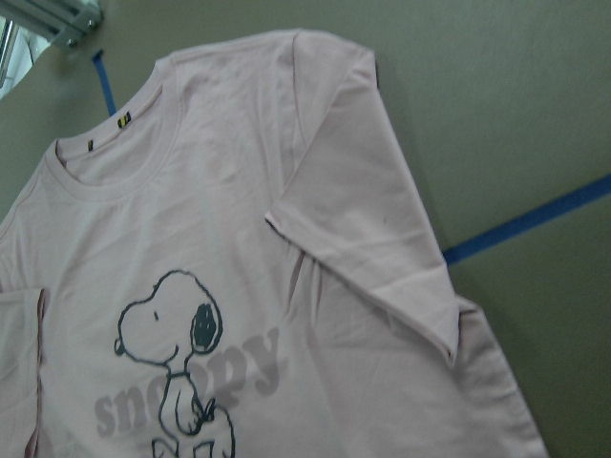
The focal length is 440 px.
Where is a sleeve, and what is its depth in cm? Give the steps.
Position in the image: (348, 207)
Edges: (281, 235), (415, 189)
Span in pixels = sqrt((415 - 281)^2 + (235 - 189)^2) = 142 px
Real span: about 10.4 cm
Depth = focal length * real span / span in pixels = 440 * 10.4 / 142 = 32.2 cm
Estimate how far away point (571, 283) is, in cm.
24.9
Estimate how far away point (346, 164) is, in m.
0.321
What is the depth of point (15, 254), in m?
0.487
